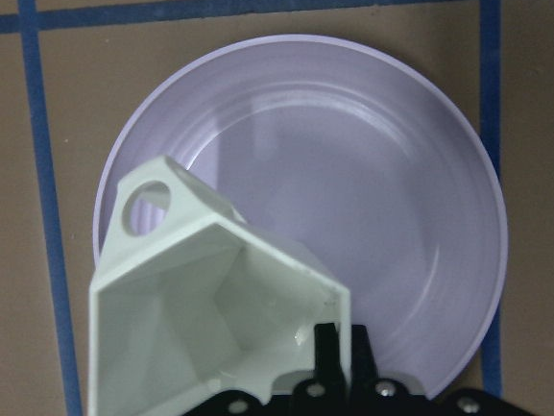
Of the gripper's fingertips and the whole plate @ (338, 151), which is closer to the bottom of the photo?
The gripper's fingertips
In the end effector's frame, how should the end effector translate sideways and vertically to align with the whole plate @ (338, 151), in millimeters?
Right by 2 millimeters, up by 69 millimeters
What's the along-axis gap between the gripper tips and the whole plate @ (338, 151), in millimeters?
About 71 millimeters
